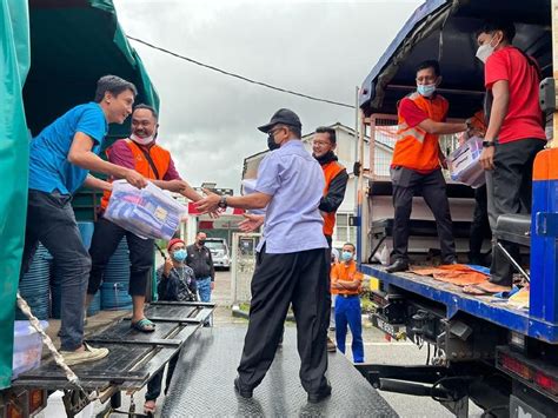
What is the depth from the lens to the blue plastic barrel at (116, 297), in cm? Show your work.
Edge pixels: (100, 297), (131, 297)
True span parallel to the image plane ≈ 29.4 cm
Span in the image = 131 - 100 = 31 px
Focal length ≈ 520 px
Depth = focal length · true span / span in the image = 520 · 29.4 / 31 = 493.2 cm
